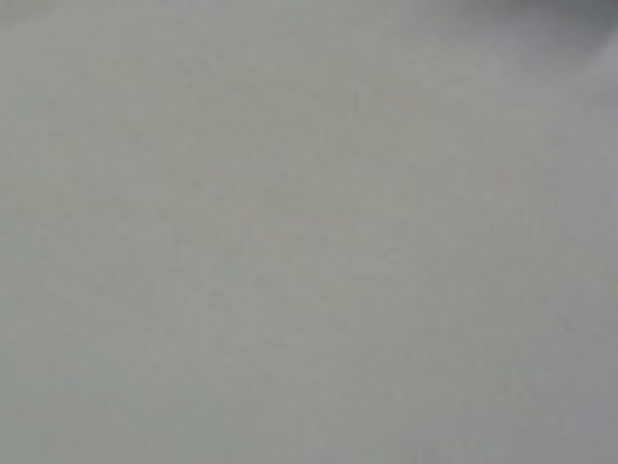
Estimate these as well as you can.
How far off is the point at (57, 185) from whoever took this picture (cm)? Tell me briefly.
The point at (57, 185) is at a depth of 23.5 centimetres.

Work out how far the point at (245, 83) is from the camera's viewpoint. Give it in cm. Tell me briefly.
The distance from the camera to the point at (245, 83) is 29.7 centimetres.

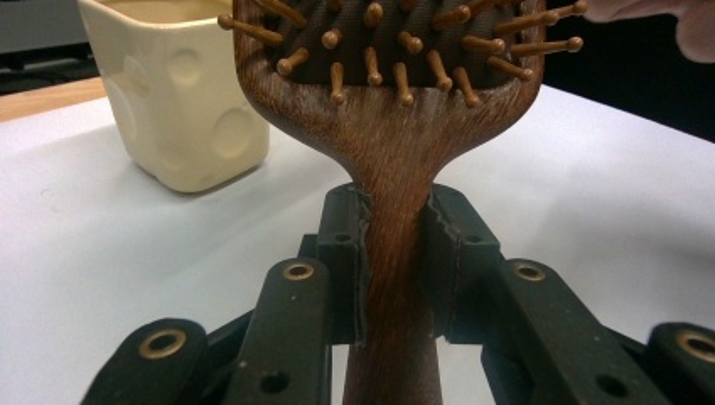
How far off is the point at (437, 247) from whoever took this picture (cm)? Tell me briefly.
The point at (437, 247) is at a depth of 8.3 centimetres.

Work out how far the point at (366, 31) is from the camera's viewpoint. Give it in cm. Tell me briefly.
The distance from the camera to the point at (366, 31) is 8.9 centimetres.

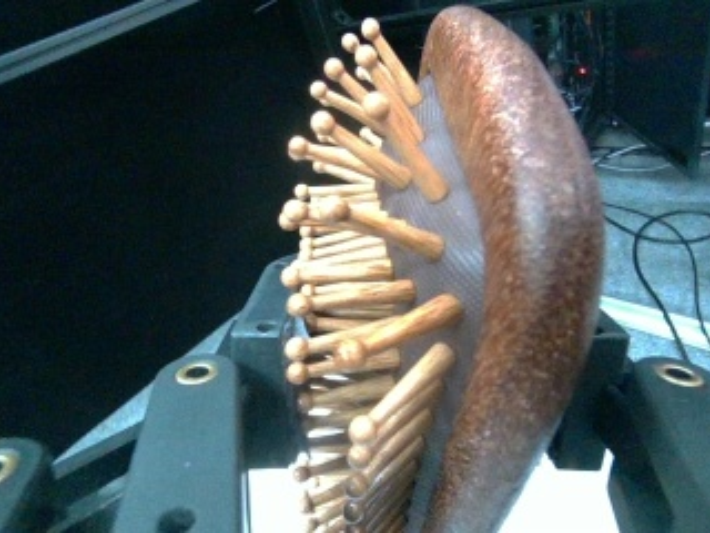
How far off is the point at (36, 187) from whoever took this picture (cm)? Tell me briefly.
The point at (36, 187) is at a depth of 100.6 centimetres.

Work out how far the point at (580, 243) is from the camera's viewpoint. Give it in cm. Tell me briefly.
The distance from the camera to the point at (580, 243) is 5.0 centimetres.

